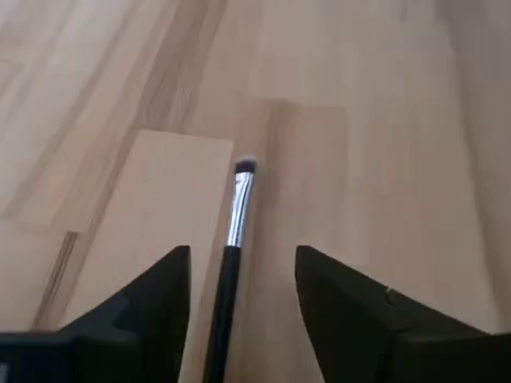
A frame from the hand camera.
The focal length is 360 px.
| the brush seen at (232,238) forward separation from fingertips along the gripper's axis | 2 cm |
